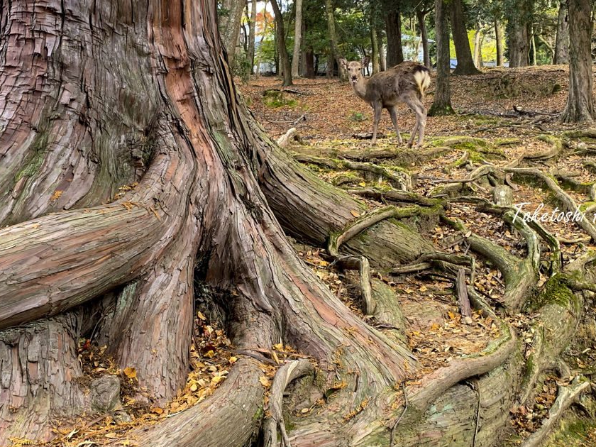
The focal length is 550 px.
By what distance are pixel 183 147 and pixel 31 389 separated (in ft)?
6.01

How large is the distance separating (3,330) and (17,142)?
1171mm

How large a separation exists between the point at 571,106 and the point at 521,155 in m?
6.08

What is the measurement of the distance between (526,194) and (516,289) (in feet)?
11.5

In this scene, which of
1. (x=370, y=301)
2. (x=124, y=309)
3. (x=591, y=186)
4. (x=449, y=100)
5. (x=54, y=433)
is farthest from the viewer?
(x=449, y=100)

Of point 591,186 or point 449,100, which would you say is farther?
point 449,100

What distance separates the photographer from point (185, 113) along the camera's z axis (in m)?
4.02

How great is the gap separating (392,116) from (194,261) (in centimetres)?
901

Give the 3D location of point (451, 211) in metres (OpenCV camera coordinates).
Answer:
(1.86, -0.15, 6.62)

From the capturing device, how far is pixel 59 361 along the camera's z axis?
10.2 feet

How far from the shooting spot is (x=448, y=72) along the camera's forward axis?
662 inches

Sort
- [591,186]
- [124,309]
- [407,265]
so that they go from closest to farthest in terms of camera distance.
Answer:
[124,309] → [407,265] → [591,186]

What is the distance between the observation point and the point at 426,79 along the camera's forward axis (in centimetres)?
1149

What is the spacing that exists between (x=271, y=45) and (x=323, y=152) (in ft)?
113

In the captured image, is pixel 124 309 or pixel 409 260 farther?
pixel 409 260

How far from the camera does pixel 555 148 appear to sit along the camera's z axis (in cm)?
1027

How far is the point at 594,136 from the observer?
1201 centimetres

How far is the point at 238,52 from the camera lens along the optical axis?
2169 centimetres

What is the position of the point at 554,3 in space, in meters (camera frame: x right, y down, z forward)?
(9.56, -8.19, 20.21)

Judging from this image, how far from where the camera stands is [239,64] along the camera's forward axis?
21.1 metres

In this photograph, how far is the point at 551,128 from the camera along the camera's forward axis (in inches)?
537

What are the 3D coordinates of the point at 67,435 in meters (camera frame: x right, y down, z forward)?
(-1.16, 1.07, 2.81)

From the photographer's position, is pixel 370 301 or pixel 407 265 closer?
pixel 370 301
